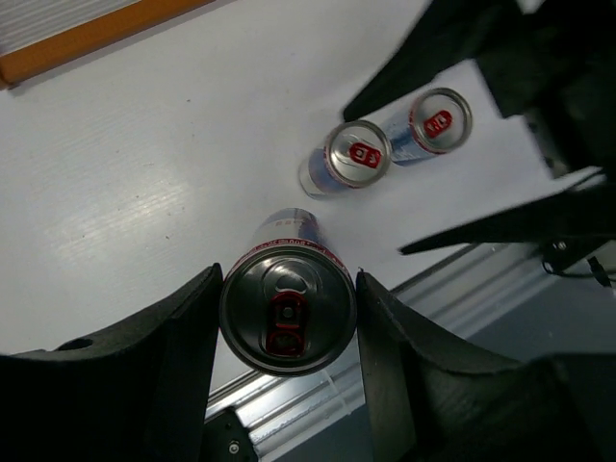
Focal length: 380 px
Looking through the camera, the spot at (568, 226) is about 5 inches away.
The distance between the camera and the spot at (235, 115) comes out to 16 inches.
The spot at (482, 285) appears at a camera distance of 18 inches.
In terms of distance to the camera, between the spot at (535, 64) and the spot at (55, 299) the larger belongs to the spot at (55, 299).
In camera coordinates, the spot at (231, 145) has a depth of 16 inches.
Relative to the camera, the spot at (375, 190) sits at a depth of 17 inches.
distance from the spot at (235, 115) to the spot at (375, 190) is roughly 7 inches
